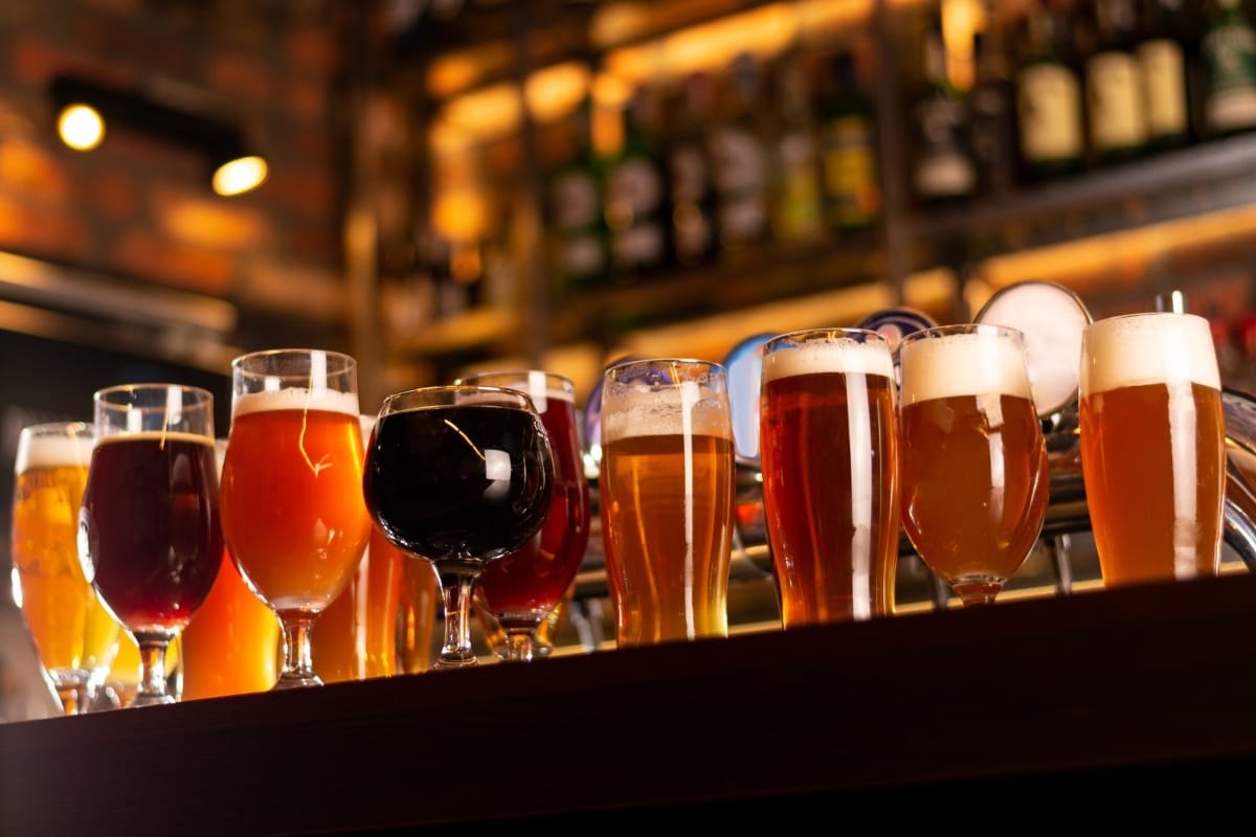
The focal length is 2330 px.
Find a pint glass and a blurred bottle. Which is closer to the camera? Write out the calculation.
Pint glass: at (831, 474), depth ≈ 123.7 cm
Blurred bottle: at (740, 161), depth ≈ 301.8 cm
Comparison: 123.7 < 301.8
Answer: pint glass
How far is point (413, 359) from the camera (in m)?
3.544
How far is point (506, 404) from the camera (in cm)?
126.8
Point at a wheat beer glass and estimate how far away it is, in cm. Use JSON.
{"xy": [295, 490], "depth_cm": 132.1}
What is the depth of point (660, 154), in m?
3.186
